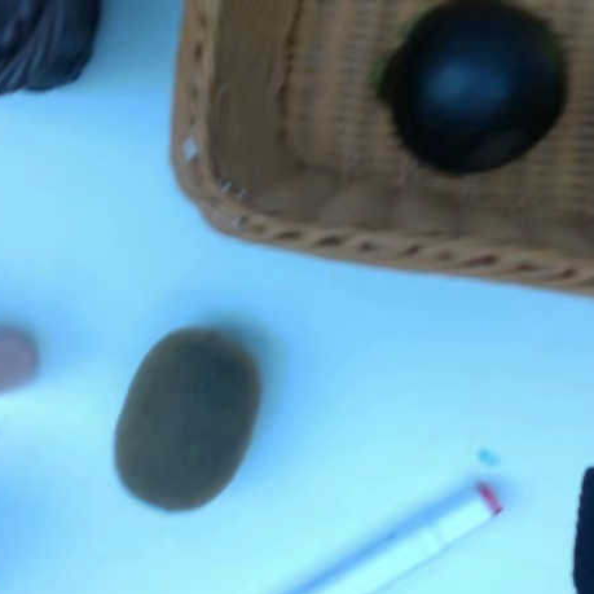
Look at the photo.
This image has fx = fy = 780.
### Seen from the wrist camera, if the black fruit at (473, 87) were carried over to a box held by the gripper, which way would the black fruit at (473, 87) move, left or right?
Left

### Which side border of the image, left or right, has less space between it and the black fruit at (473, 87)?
Right

